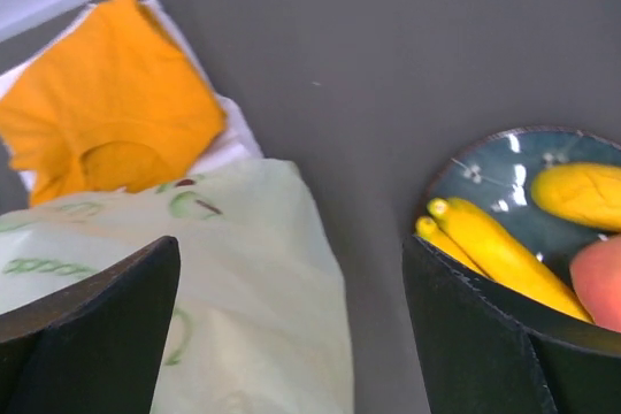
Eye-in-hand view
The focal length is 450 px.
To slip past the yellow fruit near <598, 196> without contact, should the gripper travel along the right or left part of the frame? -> left
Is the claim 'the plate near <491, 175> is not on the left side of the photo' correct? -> yes
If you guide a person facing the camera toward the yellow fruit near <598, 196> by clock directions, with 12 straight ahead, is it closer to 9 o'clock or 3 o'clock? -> 9 o'clock
